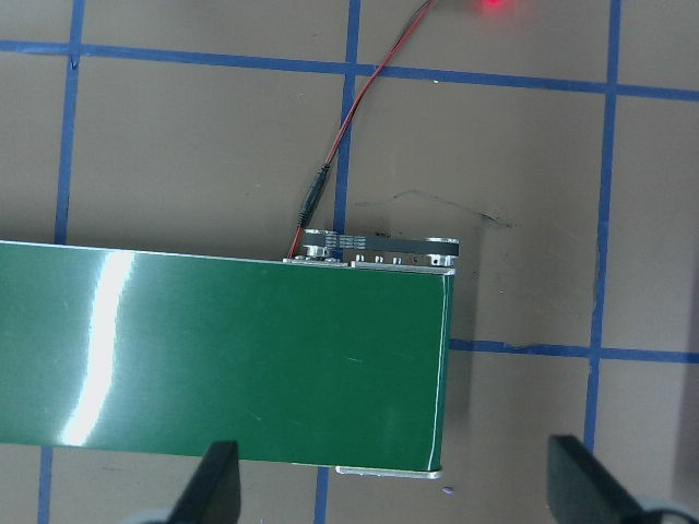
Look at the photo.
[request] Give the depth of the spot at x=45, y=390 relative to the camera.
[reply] Approx. 37.2 centimetres
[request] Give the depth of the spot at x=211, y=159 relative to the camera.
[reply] Approx. 44.3 centimetres
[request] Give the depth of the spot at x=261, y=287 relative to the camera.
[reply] Approx. 37.6 centimetres
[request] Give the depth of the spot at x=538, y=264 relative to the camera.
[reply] Approx. 45.3 centimetres
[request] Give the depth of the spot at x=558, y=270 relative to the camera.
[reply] Approx. 45.3 centimetres
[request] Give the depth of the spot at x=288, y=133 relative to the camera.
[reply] Approx. 44.4 centimetres
